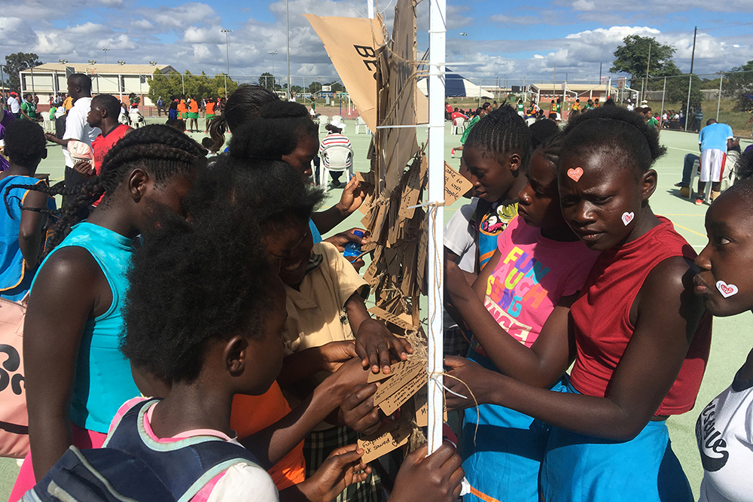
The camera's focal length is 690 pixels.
The cardboard tag with writing at (385, 439) has a width of 0.04 metres.
